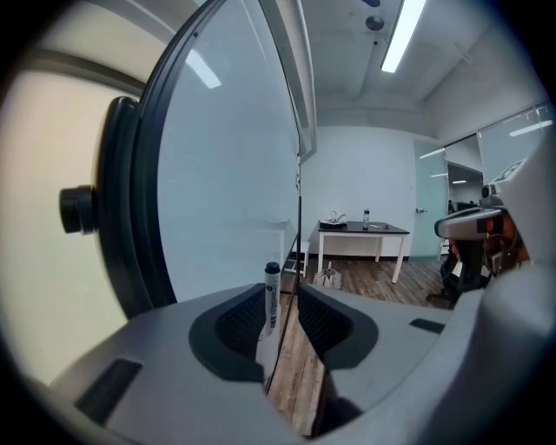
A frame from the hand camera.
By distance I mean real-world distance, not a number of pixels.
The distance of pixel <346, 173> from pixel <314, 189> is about 0.62 metres.
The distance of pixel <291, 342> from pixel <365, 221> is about 1.59 metres.
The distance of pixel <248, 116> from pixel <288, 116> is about 0.54 metres.
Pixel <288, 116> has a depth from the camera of 0.57 metres.
